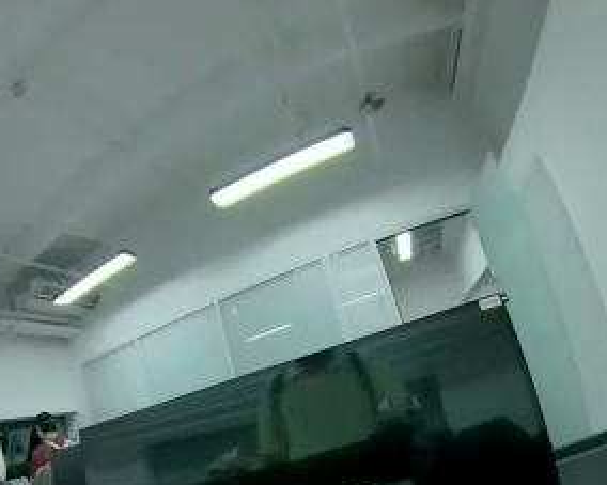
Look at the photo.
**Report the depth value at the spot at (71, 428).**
The depth is 10.3 feet.

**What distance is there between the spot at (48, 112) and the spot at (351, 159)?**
Somewhere around 8.5 feet.

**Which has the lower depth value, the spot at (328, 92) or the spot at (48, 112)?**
The spot at (48, 112), by the look of it.

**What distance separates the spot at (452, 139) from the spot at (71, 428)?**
Best guess: 18.1 feet.

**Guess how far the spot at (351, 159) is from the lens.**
The camera is 10.8 feet from the spot at (351, 159).

